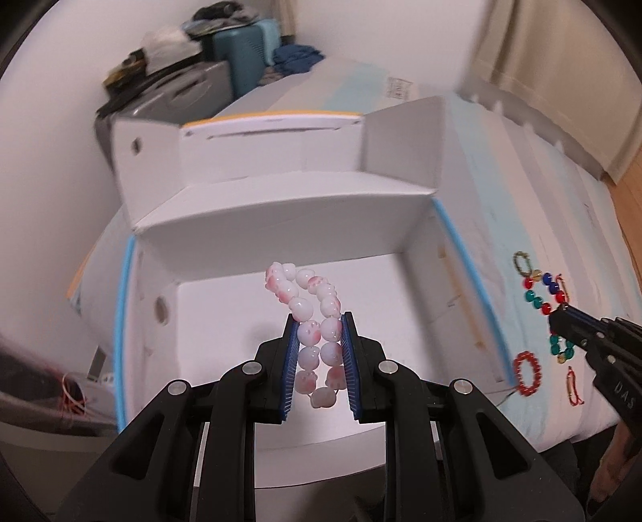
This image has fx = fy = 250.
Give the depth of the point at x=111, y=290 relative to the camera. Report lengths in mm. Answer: about 290 millimetres
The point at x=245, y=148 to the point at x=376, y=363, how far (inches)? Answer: about 16.4 inches
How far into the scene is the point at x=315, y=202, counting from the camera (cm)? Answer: about 23.6 centimetres
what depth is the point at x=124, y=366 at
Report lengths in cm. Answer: about 14.3 centimetres
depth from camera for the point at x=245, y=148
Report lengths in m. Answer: about 0.389 metres
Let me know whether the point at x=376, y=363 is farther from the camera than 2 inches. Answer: yes
